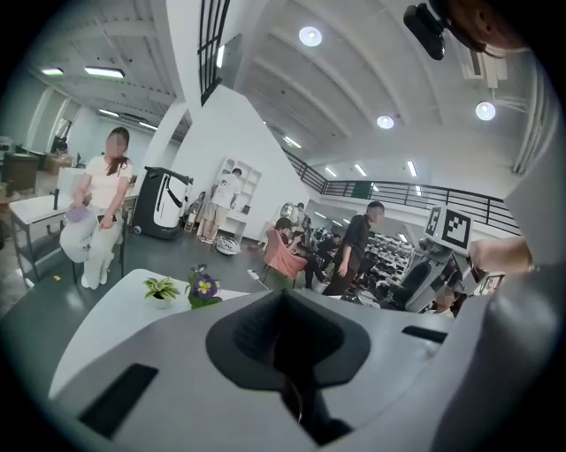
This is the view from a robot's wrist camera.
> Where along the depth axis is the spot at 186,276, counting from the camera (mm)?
1365
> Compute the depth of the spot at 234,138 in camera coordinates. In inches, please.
116.0
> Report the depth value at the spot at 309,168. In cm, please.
590.9
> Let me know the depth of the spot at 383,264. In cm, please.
341.6
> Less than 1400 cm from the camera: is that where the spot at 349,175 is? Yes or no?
yes
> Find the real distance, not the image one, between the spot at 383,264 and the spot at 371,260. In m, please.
1.453
